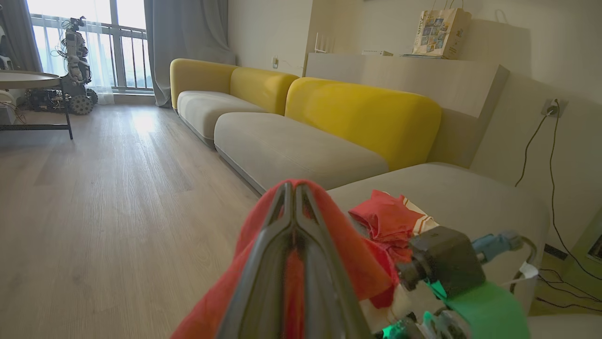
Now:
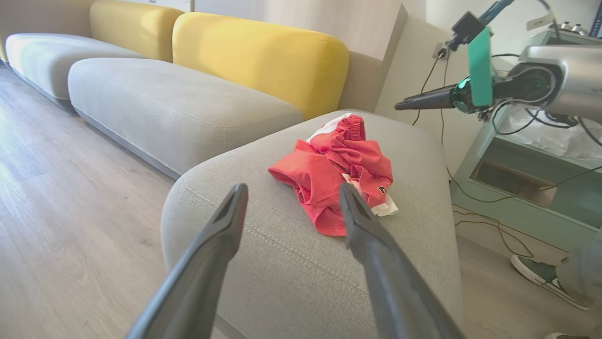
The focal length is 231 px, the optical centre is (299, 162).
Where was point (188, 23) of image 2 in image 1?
[300, 86]
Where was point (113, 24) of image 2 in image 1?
[246, 85]
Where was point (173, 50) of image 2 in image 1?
[286, 105]
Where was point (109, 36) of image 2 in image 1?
[243, 94]
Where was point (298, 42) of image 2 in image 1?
[389, 102]
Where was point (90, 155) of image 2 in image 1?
[221, 180]
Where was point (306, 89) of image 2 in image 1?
[393, 143]
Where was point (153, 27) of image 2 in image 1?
[274, 88]
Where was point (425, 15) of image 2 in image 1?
[530, 72]
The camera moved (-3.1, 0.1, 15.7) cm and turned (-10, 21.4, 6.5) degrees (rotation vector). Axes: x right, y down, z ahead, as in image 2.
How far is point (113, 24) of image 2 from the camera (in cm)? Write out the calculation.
Match in image 1: (246, 85)
Lens distortion: too large to triangulate
Depth ≈ 174.0 cm
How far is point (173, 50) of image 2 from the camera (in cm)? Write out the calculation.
Match in image 1: (286, 105)
Lens distortion: small
With the camera's turn undone = (286, 105) rotated by (10, -21.4, -6.5) degrees = (178, 58)
Shift in y = 58 − 50 = 8 px, too small to triangulate
Depth ≈ 148.8 cm
